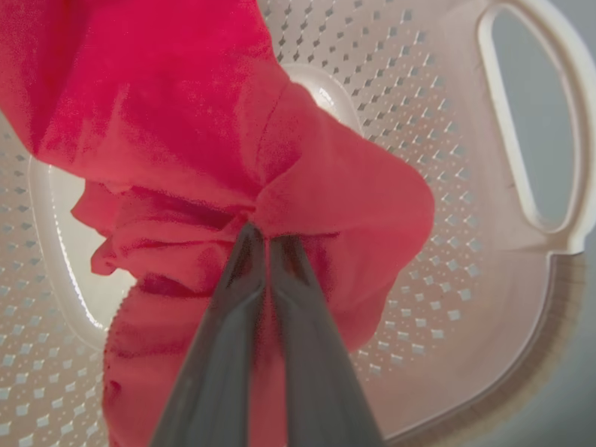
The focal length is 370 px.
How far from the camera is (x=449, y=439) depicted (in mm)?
155

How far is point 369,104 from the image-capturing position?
0.918 ft

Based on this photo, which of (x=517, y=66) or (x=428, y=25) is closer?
(x=428, y=25)

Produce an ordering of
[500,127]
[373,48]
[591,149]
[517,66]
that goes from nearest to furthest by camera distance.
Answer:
[591,149] < [500,127] < [373,48] < [517,66]

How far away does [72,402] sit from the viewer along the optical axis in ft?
0.643

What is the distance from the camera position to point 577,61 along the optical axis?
0.148 m

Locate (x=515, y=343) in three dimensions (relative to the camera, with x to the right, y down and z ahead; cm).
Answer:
(10.0, 5.6, 17.6)

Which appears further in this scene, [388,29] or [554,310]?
[388,29]

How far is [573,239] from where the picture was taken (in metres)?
0.166

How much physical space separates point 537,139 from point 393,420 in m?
0.275

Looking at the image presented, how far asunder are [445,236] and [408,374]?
93 millimetres

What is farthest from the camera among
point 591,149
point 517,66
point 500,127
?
point 517,66

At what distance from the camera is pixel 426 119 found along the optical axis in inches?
9.47

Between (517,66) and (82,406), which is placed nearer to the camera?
(82,406)

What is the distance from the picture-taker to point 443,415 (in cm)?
16.1

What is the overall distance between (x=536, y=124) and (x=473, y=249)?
0.567ft

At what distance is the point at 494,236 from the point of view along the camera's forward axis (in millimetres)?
208

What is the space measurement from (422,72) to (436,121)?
3.1cm

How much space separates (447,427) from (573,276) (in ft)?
0.277

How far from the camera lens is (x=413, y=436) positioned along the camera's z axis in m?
0.155

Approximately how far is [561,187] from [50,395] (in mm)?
399

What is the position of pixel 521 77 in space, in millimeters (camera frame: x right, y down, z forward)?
(192, -126, 319)

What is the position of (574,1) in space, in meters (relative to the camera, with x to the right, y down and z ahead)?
(0.251, -0.201, 0.328)
